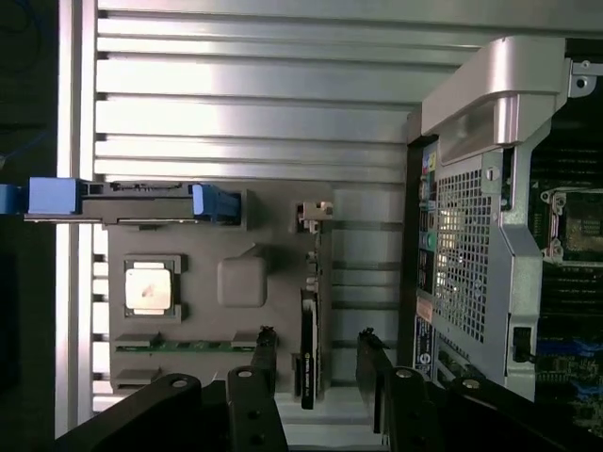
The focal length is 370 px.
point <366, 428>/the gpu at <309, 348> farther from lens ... Point <366, 428>.
